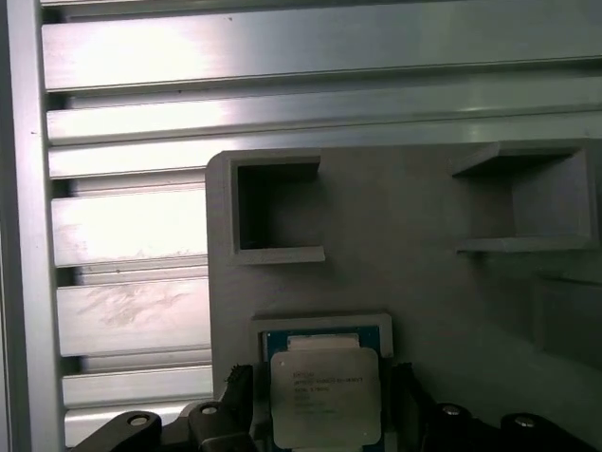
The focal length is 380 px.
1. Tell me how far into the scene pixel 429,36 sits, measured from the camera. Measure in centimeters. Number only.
17.4
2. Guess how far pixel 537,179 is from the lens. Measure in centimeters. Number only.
14.8
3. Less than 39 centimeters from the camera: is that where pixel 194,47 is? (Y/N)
Y
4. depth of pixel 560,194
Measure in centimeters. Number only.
13.6
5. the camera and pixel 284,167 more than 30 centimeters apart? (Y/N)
N
